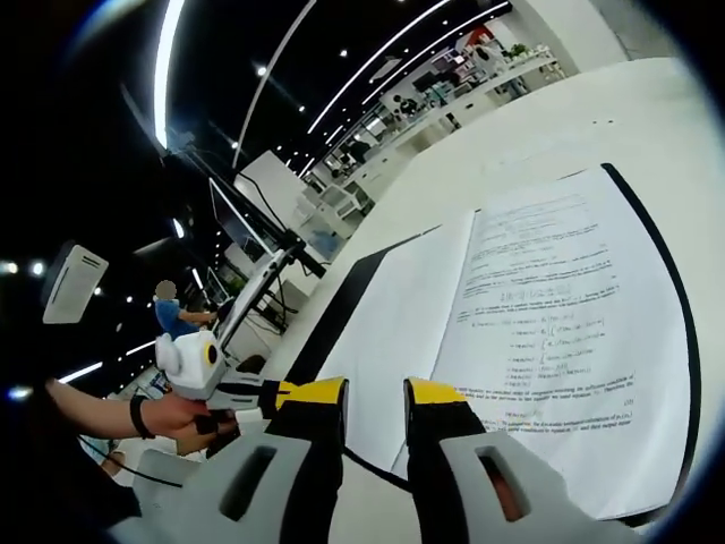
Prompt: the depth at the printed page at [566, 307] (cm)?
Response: Its depth is about 11.8 cm.

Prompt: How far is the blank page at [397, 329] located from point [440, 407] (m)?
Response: About 0.162 m.

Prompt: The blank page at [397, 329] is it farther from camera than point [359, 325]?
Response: no

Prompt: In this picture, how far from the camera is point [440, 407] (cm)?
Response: Somewhere near 8.6 cm.

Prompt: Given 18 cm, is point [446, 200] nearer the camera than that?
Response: no

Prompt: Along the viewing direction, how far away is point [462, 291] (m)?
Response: That's 0.210 m.

